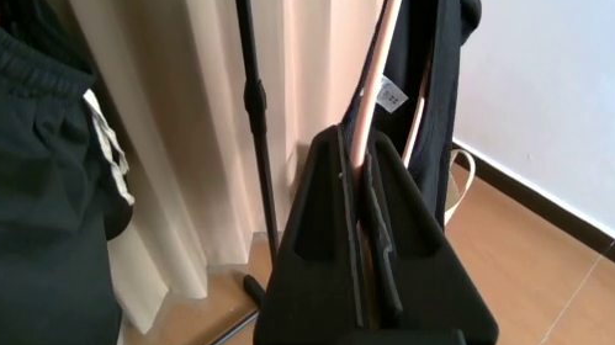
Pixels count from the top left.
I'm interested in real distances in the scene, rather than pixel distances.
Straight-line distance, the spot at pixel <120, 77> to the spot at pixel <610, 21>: 118.1 cm.
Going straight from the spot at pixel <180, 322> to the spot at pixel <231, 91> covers 67.4 cm.
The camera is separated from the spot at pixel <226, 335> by 113.9 cm.
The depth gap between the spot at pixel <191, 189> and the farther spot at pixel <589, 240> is 29.6 cm.
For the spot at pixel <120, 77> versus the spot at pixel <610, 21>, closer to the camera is the spot at pixel <120, 77>.
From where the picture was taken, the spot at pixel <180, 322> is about 117.8 cm away.
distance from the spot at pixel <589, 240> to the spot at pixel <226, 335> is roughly 121.0 cm
